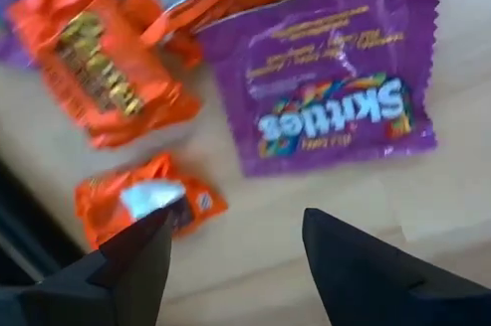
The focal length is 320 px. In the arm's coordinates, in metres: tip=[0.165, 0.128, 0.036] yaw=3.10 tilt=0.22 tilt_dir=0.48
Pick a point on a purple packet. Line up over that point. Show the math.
Purple packet: pixel (320, 57)
Spot straight below the gripper: (254, 161)
Error right in the picture ≈ 0.024 m
Error up in the picture ≈ 0.050 m
Picture right, in the arm's axes = (cos(yaw), sin(yaw)) = (cos(3.10), sin(3.10)) = (-0.999, 0.042)
Picture up, in the arm's axes = (-sin(yaw), cos(yaw)) = (-0.042, -0.999)
Move = error right × picture right + error up × picture up = 0.024 × (-0.999, 0.042) + 0.050 × (-0.042, -0.999) = (-0.026, -0.049) m
Target = tip + move = (0.165, 0.128) + (-0.026, -0.049) = (0.139, 0.079) m
Distance to move = √((-0.026)² + (-0.049)²) = 0.055 m
Already lined up (within 0.02 m)? 0.055 ≥ 0.02, so no
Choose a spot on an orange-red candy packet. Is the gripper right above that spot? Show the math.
Orange-red candy packet: pixel (118, 196)
Spot straight below the gripper: (254, 161)
Error right in the picture ≈ -0.067 m
Error up in the picture ≈ -0.020 m
Picture right, in the arm's axes = (cos(yaw), sin(yaw)) = (cos(3.10), sin(3.10)) = (-0.999, 0.042)
Picture up, in the arm's axes = (-sin(yaw), cos(yaw)) = (-0.042, -0.999)
Move = error right × picture right + error up × picture up = -0.067 × (-0.999, 0.042) + (-0.020) × (-0.042, -0.999) = (0.068, 0.017) m
Target = tip + move = (0.165, 0.128) + (0.068, 0.017) = (0.233, 0.145) m
Distance to move = √(0.068² + 0.017²) = 0.070 m
Lined up (within 0.02 m)? 0.070 ≥ 0.02, so no
